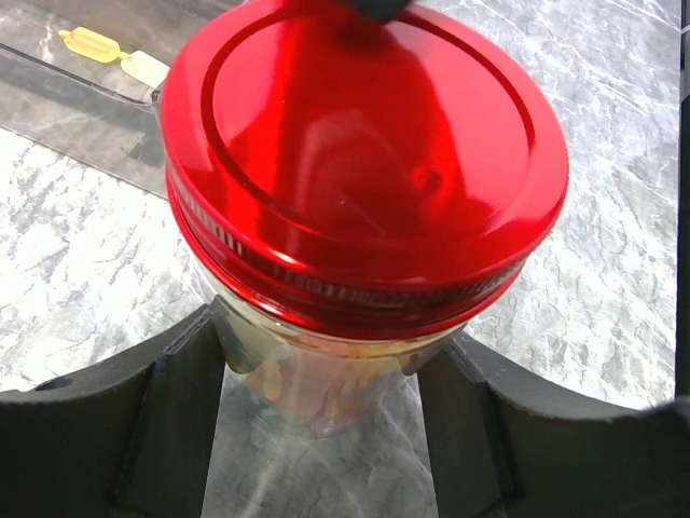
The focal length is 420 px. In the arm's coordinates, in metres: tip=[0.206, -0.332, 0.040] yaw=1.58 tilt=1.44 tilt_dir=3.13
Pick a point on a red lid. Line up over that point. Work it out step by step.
Red lid: at (368, 173)
Going straight down, the gripper lands at: (326, 311)
Gap right in the image: about -0.003 m
Gap up in the image: about -0.021 m (measured parallel to the ground, though from here the point appears above the landing spot)
Image right, in the arm's axes = (cos(yaw), sin(yaw)) = (cos(1.58), sin(1.58)) = (-0.009, 1.000)
Image up, in the arm's axes = (-sin(yaw), cos(yaw)) = (-1.000, -0.009)
Move = gap right * image right + gap up * image up = -0.003 * (-0.009, 1.000) + (-0.021) * (-1.000, -0.009) = (0.021, -0.003) m
New position = tip + move = (0.206, -0.332) + (0.021, -0.003) = (0.227, -0.335) m
Length of the move = sqrt(0.021^2 + (-0.003)^2) = 0.021 m
Already lined up (within 0.02 m)? 0.021 >= 0.02, so no
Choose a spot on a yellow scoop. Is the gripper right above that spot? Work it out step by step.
Yellow scoop: at (84, 42)
Going straight down, the gripper lands at: (326, 311)
Gap right in the image: about -0.141 m
Gap up in the image: about 0.164 m
Image right, in the arm's axes = (cos(yaw), sin(yaw)) = (cos(1.58), sin(1.58)) = (-0.009, 1.000)
Image up, in the arm's axes = (-sin(yaw), cos(yaw)) = (-1.000, -0.009)
Move = gap right * image right + gap up * image up = -0.141 * (-0.009, 1.000) + 0.164 * (-1.000, -0.009) = (-0.163, -0.142) m
New position = tip + move = (0.206, -0.332) + (-0.163, -0.142) = (0.043, -0.474) m
Length of the move = sqrt((-0.163)^2 + (-0.142)^2) = 0.216 m
Lined up (within 0.02 m)? 0.216 >= 0.02, so no
